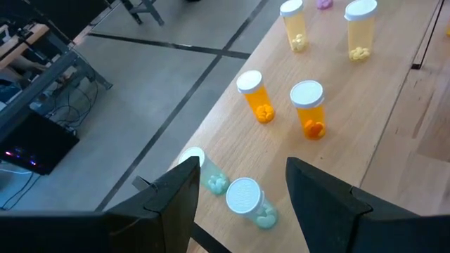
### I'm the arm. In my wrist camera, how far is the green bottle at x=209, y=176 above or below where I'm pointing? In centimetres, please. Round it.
Down: 6 cm.

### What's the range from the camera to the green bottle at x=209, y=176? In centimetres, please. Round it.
Around 21 cm.

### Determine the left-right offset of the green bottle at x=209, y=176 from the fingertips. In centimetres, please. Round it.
Left: 3 cm.

